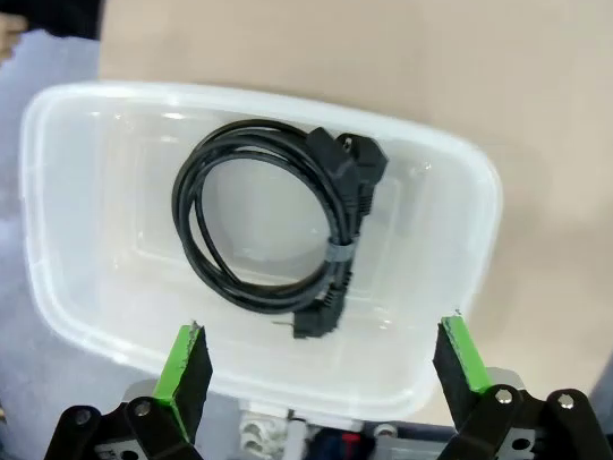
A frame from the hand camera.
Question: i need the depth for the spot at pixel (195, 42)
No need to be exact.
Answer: 13 inches

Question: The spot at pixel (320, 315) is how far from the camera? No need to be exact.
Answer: 13 inches

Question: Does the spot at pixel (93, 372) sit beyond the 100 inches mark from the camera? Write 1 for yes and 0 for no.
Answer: 0

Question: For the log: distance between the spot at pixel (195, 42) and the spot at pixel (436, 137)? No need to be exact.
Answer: 9 inches

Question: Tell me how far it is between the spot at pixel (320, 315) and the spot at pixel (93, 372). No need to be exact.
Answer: 71 inches

